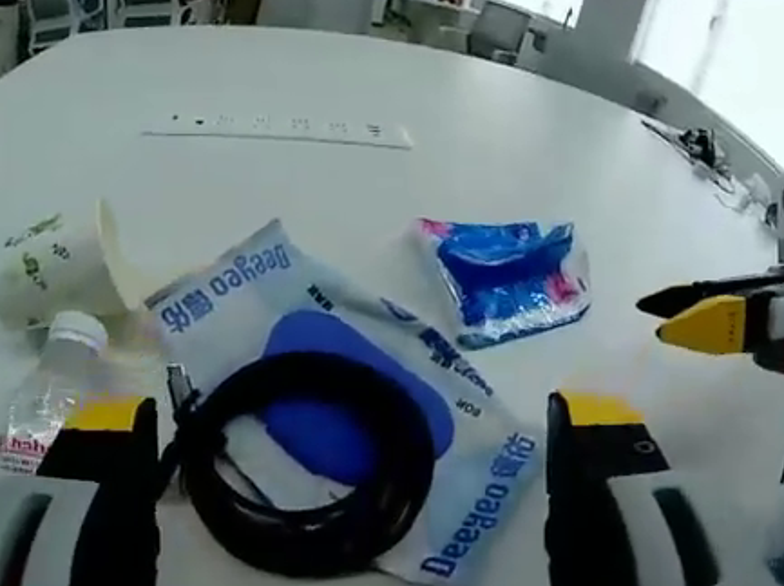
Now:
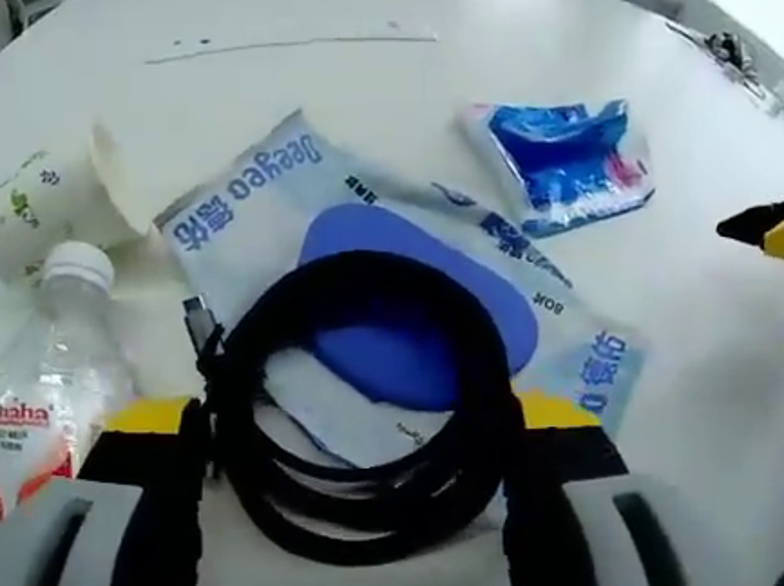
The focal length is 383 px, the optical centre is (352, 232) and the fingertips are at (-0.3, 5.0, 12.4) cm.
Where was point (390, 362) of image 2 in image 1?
[326, 443]
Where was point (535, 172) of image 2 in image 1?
[476, 291]
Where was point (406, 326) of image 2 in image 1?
[343, 417]
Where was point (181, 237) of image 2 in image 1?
[167, 320]
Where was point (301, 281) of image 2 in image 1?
[262, 370]
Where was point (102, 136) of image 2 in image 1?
[107, 217]
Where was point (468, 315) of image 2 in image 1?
[393, 414]
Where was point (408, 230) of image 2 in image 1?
[355, 337]
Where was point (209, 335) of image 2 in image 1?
[185, 397]
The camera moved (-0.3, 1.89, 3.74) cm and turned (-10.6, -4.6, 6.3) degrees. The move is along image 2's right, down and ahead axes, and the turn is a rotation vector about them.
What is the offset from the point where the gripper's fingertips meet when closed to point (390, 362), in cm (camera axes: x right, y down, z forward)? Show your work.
Same point in image 1: (326, 443)
Lens distortion: too large to triangulate
Estimated depth ≈ 13.5 cm
Right of the camera ≈ 1.4 cm
Down from the camera ≈ 4.8 cm
From the fingertips = (right, down, depth) - fingertips = (1.4, 4.8, 13.5) - (-0.3, 5.0, 12.4) = (1.7, -0.2, 1.1) cm
Between the fingers? maybe
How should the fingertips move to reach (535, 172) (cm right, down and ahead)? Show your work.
Same point in image 1: (476, 291)
Lens distortion: too large to triangulate
Estimated depth ≈ 20.7 cm
Right of the camera ≈ 10.9 cm
Down from the camera ≈ -3.6 cm
From the fingertips = (right, down, depth) - fingertips = (10.9, -3.6, 20.7) - (-0.3, 5.0, 12.4) = (11.2, -8.6, 8.3) cm
Between the fingers? no
